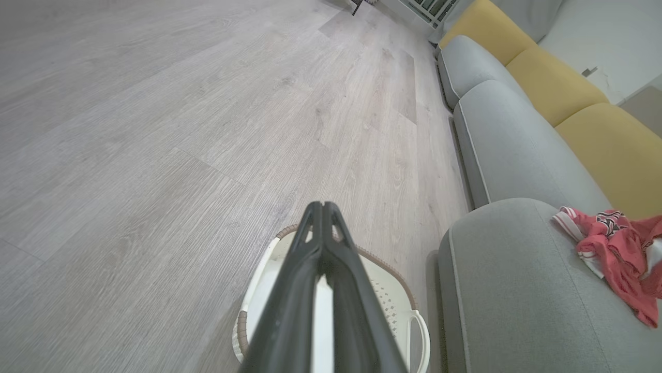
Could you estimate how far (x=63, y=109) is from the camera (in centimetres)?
51.1

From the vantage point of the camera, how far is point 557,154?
0.994 metres

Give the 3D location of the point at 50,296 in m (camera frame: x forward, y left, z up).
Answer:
(0.344, 0.408, -0.174)

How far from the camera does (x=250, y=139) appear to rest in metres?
0.718

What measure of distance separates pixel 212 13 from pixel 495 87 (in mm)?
1548

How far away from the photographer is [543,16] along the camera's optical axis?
2695 millimetres

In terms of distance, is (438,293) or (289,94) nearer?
(438,293)

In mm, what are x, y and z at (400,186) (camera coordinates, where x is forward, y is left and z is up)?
(960, -272, -31)

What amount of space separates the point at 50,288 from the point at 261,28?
1177mm

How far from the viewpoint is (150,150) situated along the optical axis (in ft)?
1.819

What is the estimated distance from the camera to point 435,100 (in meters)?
1.842

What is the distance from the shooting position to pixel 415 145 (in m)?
1.229

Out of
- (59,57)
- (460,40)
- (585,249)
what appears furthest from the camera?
(460,40)

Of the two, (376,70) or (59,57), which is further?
(376,70)

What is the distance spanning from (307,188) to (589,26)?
3.282 m

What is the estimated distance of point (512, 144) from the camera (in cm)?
106.7

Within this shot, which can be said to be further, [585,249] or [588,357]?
[585,249]

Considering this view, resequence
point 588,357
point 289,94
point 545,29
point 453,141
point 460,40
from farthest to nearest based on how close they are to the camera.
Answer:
1. point 545,29
2. point 460,40
3. point 453,141
4. point 289,94
5. point 588,357

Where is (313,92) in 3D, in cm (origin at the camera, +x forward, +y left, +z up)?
(104.2, 6.3, 35.2)

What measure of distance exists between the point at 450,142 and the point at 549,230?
1041 millimetres

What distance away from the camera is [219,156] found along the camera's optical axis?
633 millimetres

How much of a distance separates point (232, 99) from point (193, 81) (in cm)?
11.9

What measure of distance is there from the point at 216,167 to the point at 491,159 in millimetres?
1116
